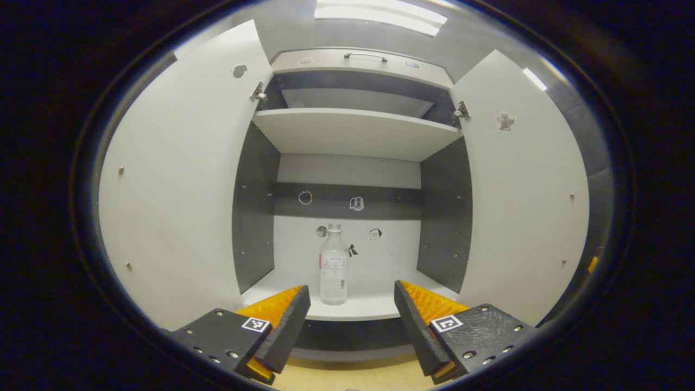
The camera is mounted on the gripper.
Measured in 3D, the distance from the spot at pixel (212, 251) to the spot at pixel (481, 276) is 0.499 meters.
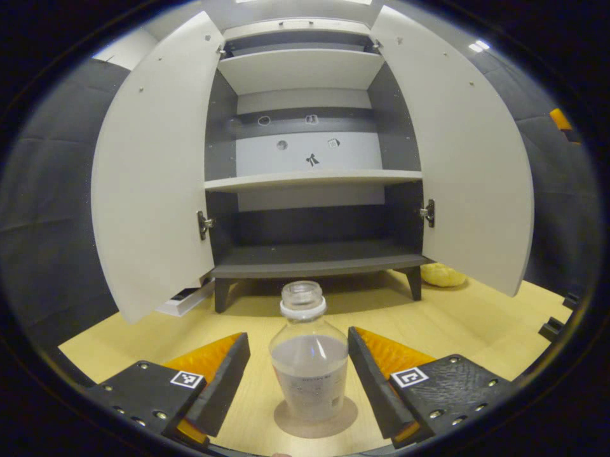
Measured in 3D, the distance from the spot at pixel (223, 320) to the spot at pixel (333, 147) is 0.683 meters.
